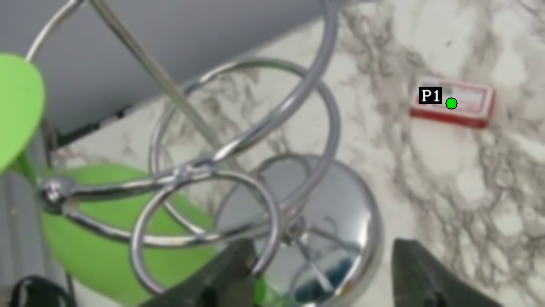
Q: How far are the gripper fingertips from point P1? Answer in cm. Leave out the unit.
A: 32.0
